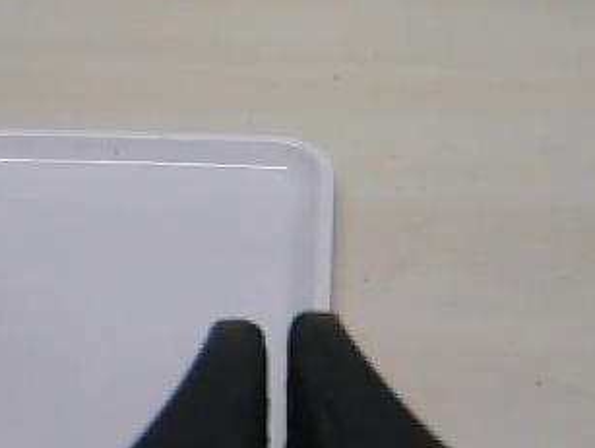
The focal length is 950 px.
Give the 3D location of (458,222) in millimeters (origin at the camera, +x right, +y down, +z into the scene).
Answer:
(73, -1, 440)

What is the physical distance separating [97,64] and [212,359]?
0.488m

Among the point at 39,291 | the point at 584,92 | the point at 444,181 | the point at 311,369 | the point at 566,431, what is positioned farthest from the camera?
the point at 584,92

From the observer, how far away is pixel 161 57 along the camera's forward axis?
1.881 feet

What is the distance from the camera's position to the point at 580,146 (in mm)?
491

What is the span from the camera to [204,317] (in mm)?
386

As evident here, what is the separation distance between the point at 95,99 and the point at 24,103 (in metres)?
0.040

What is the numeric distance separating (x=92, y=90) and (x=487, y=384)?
0.962ft

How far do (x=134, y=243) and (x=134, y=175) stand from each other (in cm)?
5.4

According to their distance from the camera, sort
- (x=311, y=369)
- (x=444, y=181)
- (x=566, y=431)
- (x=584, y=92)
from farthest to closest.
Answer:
(x=584, y=92) > (x=444, y=181) > (x=566, y=431) > (x=311, y=369)

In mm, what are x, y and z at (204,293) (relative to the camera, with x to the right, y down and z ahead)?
(-39, 29, 398)

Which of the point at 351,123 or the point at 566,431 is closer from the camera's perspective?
the point at 566,431

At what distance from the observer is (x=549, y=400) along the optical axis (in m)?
0.355

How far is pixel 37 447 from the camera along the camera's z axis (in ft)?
1.097

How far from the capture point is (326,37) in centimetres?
59.1

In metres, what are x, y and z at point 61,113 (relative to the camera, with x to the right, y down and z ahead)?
(-0.131, -0.061, 0.519)

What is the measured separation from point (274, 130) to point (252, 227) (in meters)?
0.087

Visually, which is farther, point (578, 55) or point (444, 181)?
point (578, 55)

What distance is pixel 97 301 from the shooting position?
0.393 m

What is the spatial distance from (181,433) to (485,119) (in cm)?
44.5

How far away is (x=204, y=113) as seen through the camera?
0.518 meters

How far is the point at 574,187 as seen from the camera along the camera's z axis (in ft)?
1.519

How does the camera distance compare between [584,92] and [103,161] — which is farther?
[584,92]
